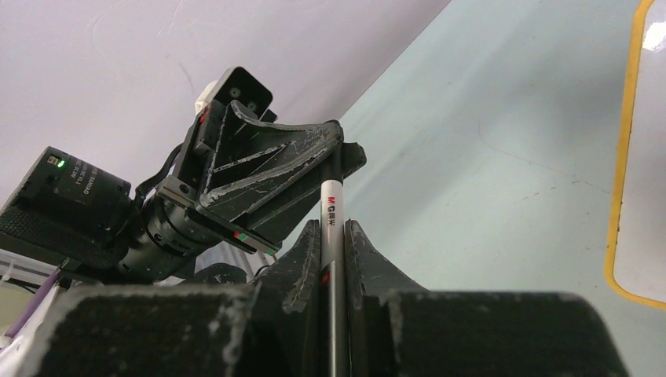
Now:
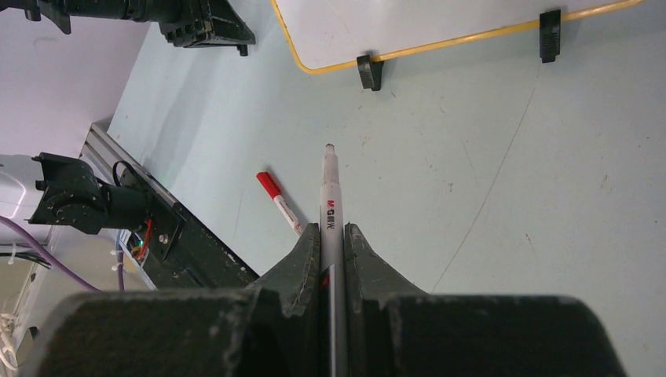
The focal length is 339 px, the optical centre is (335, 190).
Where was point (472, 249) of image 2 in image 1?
out of view
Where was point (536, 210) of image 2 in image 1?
out of view
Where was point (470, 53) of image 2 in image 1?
out of view
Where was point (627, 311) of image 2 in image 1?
out of view
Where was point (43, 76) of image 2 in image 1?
hidden
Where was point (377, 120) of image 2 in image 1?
out of view
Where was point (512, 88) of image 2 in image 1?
out of view
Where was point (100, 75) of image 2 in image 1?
hidden
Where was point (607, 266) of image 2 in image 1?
out of view
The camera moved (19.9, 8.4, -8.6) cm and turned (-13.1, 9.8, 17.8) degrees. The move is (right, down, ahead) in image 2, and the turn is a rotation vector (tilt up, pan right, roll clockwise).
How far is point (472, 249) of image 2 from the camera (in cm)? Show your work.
Match in image 1: out of view, so can't triangulate
Estimated depth ≈ 27.1 cm
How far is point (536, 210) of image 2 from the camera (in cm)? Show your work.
Match in image 1: out of view, so can't triangulate
Estimated depth ≈ 25.1 cm
